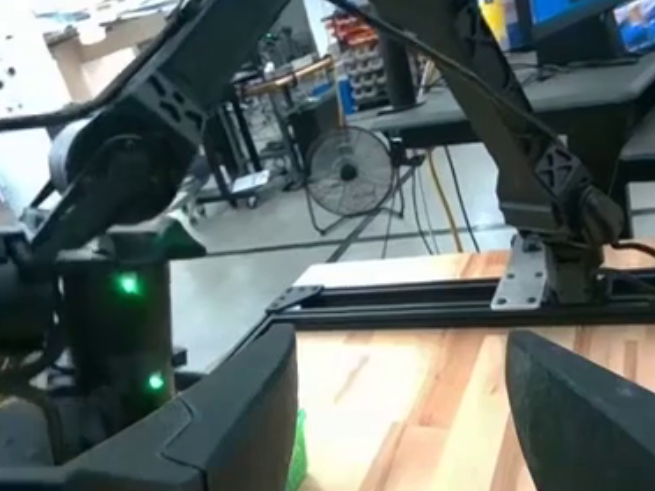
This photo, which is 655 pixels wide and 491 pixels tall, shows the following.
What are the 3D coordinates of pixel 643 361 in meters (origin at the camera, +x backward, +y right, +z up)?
(-0.476, 0.273, -0.100)

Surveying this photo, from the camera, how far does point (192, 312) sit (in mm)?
2863

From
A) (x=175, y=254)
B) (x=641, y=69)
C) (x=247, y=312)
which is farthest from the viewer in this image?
(x=247, y=312)

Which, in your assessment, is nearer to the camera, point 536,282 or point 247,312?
point 536,282

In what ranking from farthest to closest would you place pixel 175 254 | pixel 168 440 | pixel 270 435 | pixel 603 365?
pixel 603 365, pixel 175 254, pixel 270 435, pixel 168 440

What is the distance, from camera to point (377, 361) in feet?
1.975

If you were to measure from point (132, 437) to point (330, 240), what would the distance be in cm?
314.5

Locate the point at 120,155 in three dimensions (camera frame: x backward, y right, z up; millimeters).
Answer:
(-296, -106, 46)

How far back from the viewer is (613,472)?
2.70 inches

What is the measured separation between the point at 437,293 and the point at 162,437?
62.8 cm

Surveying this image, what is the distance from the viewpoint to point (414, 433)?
484mm

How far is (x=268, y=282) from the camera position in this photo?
114.79 inches

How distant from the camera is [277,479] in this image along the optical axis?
90 millimetres

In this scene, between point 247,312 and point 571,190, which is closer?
point 571,190

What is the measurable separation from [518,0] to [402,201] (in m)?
2.709

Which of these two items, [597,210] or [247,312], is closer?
[597,210]

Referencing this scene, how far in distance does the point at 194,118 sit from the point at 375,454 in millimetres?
313

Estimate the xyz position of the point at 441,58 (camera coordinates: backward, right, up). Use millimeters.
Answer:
(-426, 86, 140)

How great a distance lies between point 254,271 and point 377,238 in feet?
2.263

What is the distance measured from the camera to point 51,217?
0.287 m

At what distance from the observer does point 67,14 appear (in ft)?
14.747

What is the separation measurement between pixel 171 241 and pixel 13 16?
4923mm

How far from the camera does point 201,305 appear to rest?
2.904 meters
